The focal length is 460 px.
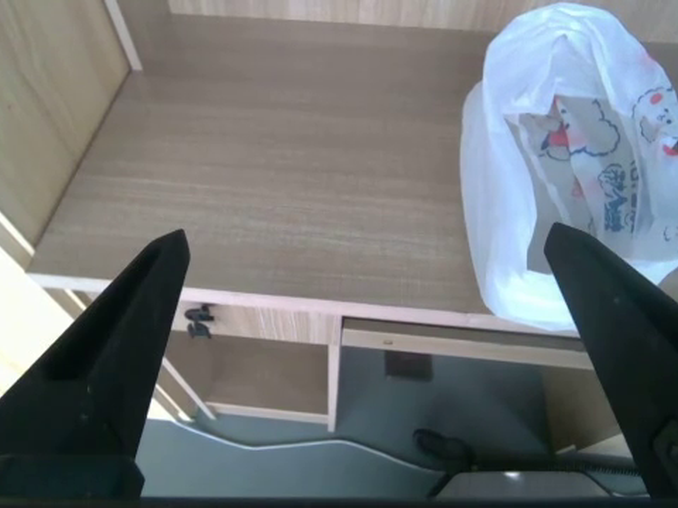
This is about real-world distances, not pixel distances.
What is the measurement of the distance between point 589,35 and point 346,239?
322mm

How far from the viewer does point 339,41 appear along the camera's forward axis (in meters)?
0.661

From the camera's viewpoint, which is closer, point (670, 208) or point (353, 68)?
point (670, 208)

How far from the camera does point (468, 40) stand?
0.674 m

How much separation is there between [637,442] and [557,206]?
0.453 meters

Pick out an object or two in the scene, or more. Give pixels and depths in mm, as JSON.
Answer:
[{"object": "bag", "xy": [577, 155], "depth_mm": 541}]

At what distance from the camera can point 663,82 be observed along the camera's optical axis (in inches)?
18.82

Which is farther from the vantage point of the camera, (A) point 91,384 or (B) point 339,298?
(B) point 339,298

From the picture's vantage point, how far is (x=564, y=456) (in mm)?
1027

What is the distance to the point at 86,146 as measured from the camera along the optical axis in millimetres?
524

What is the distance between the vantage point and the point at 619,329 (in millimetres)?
99

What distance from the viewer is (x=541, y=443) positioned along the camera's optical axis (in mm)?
1050

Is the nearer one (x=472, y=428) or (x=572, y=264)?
(x=572, y=264)

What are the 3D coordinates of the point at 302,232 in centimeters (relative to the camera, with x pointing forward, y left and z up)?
(47.3, 3.9, 2.2)

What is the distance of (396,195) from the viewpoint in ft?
1.665

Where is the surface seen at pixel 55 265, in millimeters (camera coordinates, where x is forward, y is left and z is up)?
(437, 275, -12)

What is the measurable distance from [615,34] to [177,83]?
49.6 centimetres
